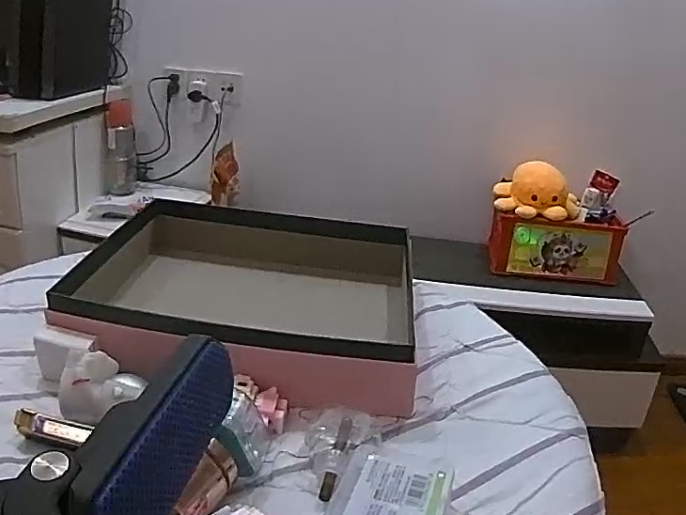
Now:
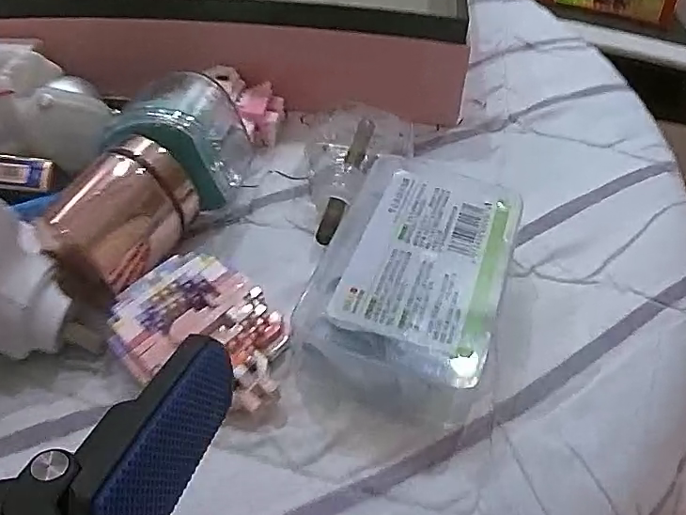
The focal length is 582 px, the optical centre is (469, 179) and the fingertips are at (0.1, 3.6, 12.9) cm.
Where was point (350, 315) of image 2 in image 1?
out of view
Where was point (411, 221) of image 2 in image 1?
[381, 486]
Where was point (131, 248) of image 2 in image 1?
[196, 499]
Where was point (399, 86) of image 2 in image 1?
[367, 393]
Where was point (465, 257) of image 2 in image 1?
[416, 507]
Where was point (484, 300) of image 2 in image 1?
out of view
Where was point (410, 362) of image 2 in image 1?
out of view
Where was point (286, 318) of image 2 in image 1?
out of view
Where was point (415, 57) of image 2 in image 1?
[377, 372]
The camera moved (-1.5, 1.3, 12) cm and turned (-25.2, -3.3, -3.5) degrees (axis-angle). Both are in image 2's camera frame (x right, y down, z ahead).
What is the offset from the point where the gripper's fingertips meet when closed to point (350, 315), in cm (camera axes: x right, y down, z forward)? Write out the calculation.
Match in image 1: out of view, so can't triangulate
Depth ≈ 16.1 cm
Right of the camera ≈ -3.4 cm
Down from the camera ≈ 3.9 cm
Offset = (right, down, depth) − fingertips = (-3.4, 3.9, 16.1) − (0.1, 3.6, 12.9) = (-3.5, 0.3, 3.2) cm
Between the fingers? no
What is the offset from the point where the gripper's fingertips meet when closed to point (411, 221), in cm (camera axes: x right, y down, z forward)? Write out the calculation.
Match in image 1: (381, 486)
Lens distortion: too large to triangulate
Depth ≈ 19.3 cm
Right of the camera = (x − centre x) × depth / focal length = (411 − 469) × 19.3 / 582 = -1.9 cm
Down from the camera = (y − centre y) × depth / focal length = (221 − 179) × 19.3 / 582 = 1.4 cm
Offset = (right, down, depth) − fingertips = (-1.9, 1.4, 19.3) − (0.1, 3.6, 12.9) = (-2.0, -2.2, 6.4) cm
Between the fingers? no
